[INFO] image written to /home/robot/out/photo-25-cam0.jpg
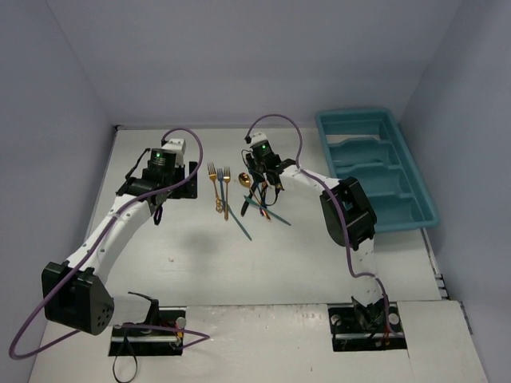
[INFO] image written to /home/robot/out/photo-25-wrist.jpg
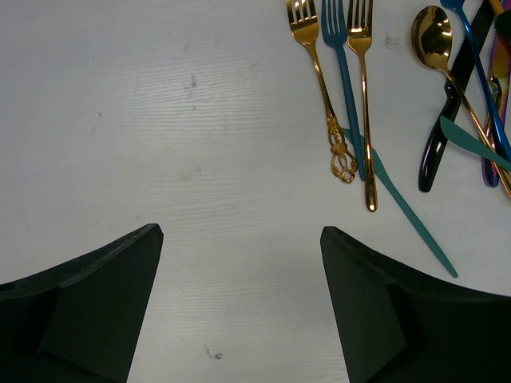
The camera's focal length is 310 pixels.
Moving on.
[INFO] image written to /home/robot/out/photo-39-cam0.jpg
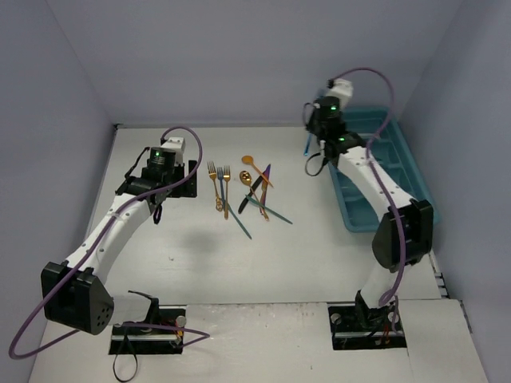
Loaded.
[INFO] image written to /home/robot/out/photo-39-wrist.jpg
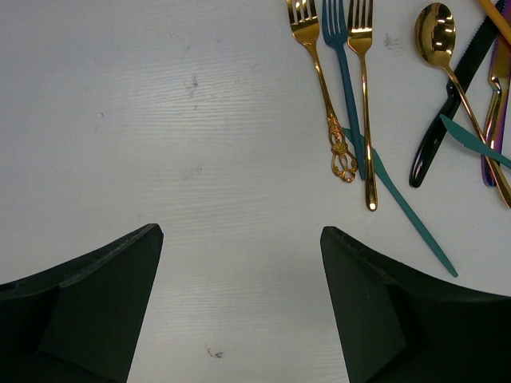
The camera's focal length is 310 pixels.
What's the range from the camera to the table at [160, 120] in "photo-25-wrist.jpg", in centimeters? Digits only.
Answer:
29.9
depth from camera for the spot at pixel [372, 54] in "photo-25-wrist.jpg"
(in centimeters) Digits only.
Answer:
29.5
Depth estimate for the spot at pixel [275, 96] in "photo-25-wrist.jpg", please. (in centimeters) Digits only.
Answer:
29.8
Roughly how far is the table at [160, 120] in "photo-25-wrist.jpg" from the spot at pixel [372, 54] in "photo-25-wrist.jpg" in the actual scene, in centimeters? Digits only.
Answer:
21.2
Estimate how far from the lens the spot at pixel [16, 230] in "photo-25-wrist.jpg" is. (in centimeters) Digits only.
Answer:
30.8
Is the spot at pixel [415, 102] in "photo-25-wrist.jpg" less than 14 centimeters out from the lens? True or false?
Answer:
False.
